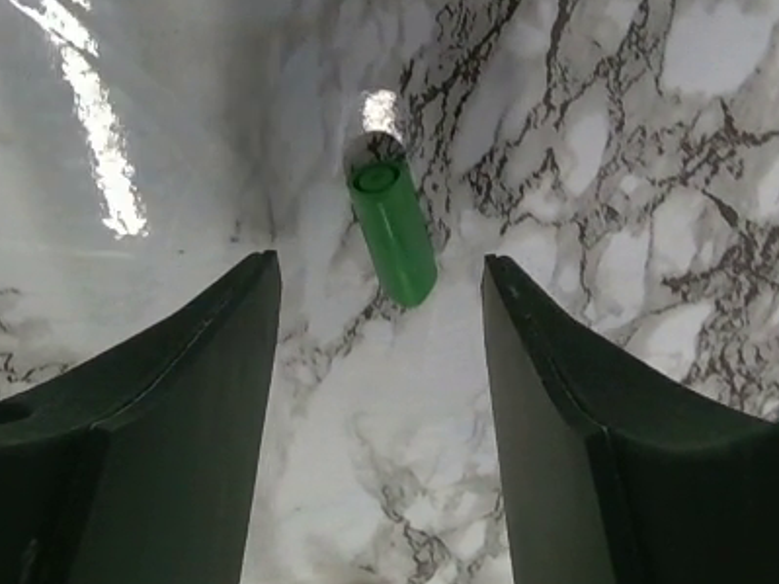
Only counting the approach direction, the green pen cap at (381, 190) is forward of the fingertip plane by 0.4 inches.
